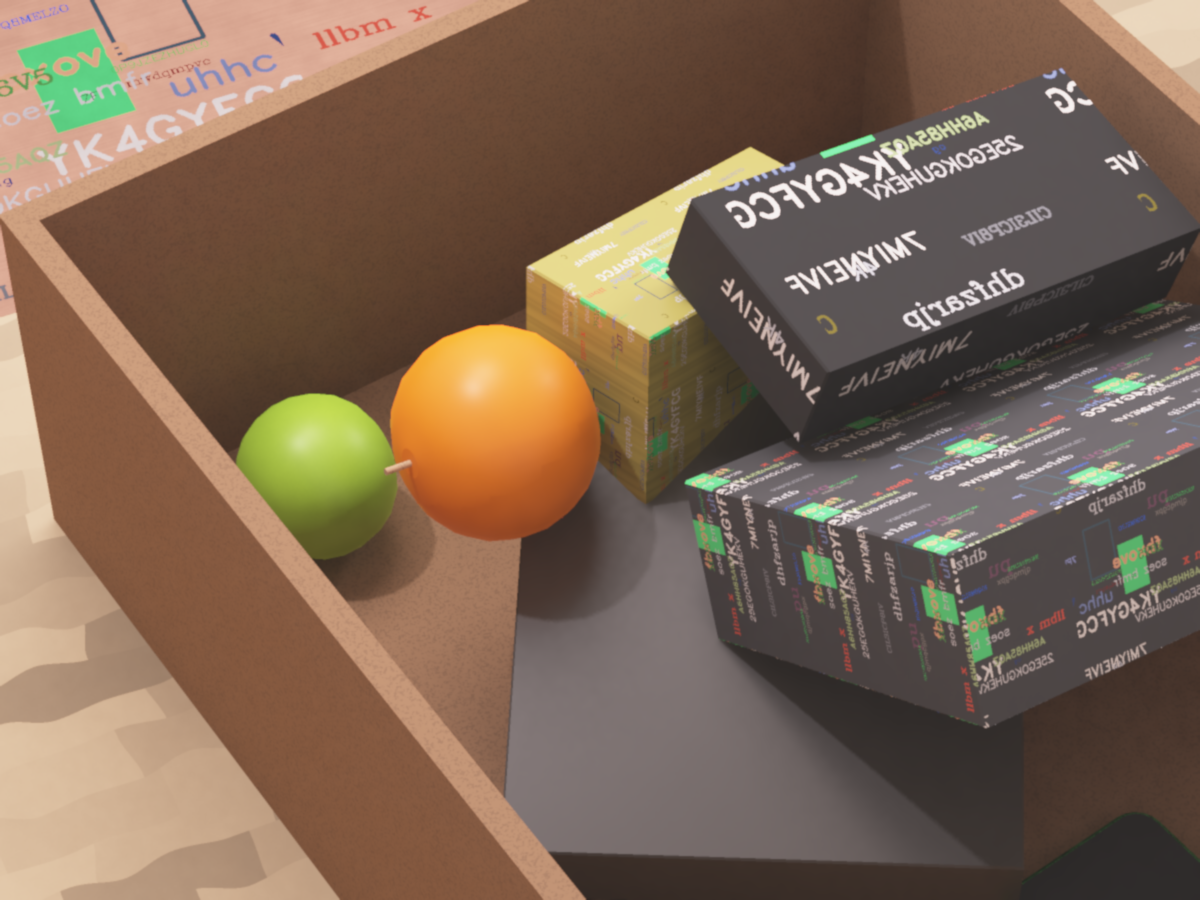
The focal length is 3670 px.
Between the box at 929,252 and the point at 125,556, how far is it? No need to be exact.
about 0.3 meters
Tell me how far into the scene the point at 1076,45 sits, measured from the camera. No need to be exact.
about 1.4 meters
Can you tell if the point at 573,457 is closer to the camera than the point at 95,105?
yes
